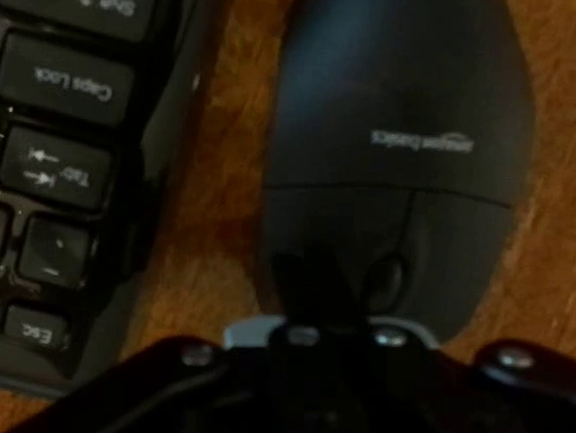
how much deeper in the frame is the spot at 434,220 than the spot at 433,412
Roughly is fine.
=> Approx. 3 in.
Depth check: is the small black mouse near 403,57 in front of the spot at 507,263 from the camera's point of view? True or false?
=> True.
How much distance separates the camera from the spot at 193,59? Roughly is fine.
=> Approx. 7 in.
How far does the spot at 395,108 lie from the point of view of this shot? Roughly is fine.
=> Approx. 7 in.
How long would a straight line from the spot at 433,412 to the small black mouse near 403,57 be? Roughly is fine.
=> Approx. 4 in.
